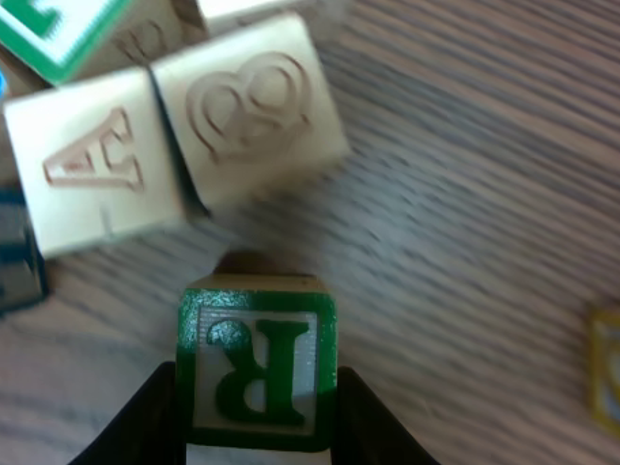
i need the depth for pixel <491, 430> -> 119 mm
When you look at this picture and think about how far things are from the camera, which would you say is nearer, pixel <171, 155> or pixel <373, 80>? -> pixel <171, 155>
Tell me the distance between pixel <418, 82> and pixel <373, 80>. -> 11 mm
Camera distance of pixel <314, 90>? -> 83 mm
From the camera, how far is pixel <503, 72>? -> 117 mm
